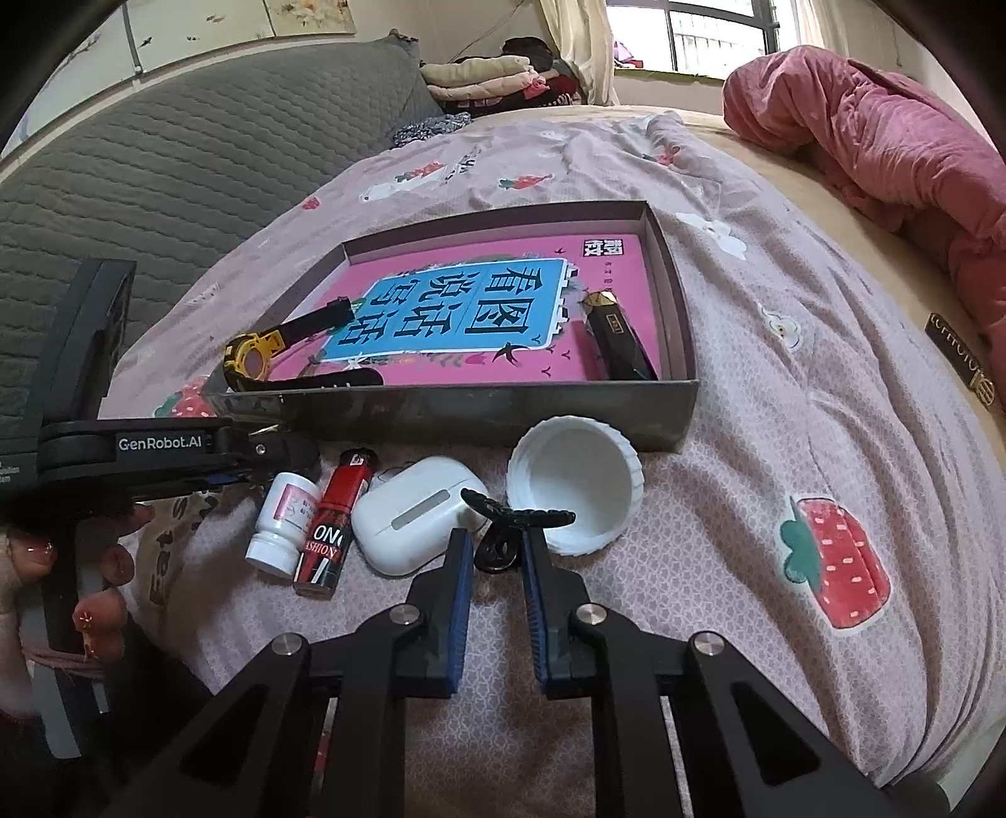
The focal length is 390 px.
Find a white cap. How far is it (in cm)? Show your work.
Pixel: (576, 485)
Opposite edges: (530, 430), (622, 532)
Size in the image = √((622 - 530)² + (532 - 430)²) = 137 px
Real size ≈ 5.0 cm
Depth = focal length × real size / size in the image = 390 × 5.0 / 137 = 14.2 cm
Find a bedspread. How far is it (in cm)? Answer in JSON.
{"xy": [786, 391], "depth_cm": 16.1}
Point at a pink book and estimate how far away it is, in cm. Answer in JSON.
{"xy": [478, 315], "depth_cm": 23.7}
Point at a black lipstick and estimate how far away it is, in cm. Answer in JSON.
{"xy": [617, 334], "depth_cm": 16.2}
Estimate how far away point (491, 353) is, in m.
0.209
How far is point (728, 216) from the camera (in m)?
0.304
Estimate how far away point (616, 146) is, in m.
0.511
